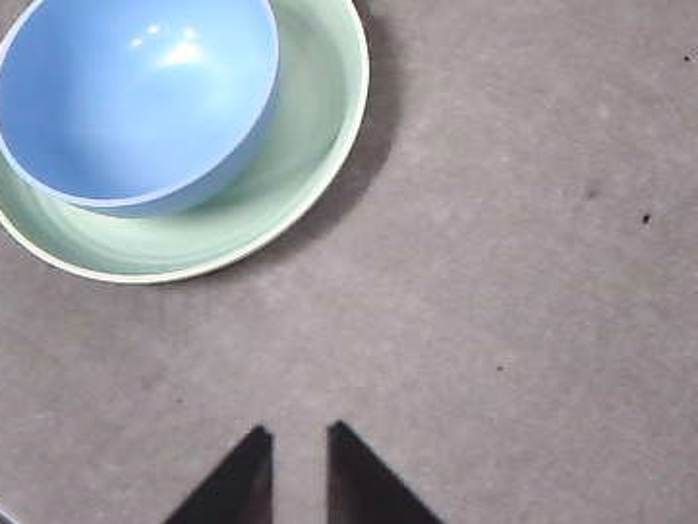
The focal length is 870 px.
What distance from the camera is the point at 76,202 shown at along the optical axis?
1.188 feet

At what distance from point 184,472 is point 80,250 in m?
0.119

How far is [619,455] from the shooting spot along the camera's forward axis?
1.142 feet

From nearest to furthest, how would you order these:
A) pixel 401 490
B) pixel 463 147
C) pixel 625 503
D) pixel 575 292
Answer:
1. pixel 401 490
2. pixel 625 503
3. pixel 575 292
4. pixel 463 147

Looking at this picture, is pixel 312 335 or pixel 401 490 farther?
pixel 312 335

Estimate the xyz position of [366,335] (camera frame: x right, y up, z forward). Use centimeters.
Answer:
(0.7, -3.2, 37.9)

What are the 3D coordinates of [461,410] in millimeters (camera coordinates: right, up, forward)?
(46, -61, 362)

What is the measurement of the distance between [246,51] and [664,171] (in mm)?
197

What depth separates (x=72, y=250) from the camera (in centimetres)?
40.8

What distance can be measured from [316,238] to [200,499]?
0.305m

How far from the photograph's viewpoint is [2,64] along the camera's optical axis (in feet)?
1.280

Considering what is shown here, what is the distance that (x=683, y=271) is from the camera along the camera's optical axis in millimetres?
371

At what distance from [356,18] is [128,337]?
0.183 meters

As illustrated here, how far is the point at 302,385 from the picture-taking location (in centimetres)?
37.5

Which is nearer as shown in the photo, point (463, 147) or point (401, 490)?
point (401, 490)

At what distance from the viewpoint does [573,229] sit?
38.4cm

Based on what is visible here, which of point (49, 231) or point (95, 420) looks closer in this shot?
point (95, 420)

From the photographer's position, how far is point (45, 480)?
1.238 ft

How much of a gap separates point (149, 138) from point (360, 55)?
112 mm

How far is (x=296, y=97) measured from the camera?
1.387 feet

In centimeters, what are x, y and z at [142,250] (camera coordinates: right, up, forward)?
(-9.7, 0.5, 40.3)

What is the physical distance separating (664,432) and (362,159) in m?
0.175

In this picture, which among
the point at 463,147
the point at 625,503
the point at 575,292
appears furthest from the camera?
the point at 463,147
